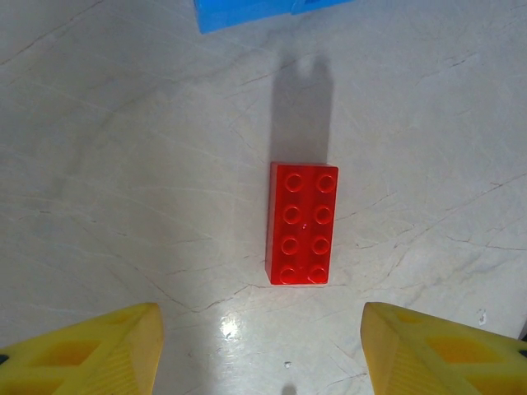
Input: is the gripper's straight-ahead path within 1 cm of the red eight-stud lego at pixel column 301, row 223? Answer yes or no.
Output: No.
Input: With the red eight-stud lego at pixel column 301, row 223 as the reference, is the blue bins at pixel column 247, row 12 down or up on screen?
Output: Up.
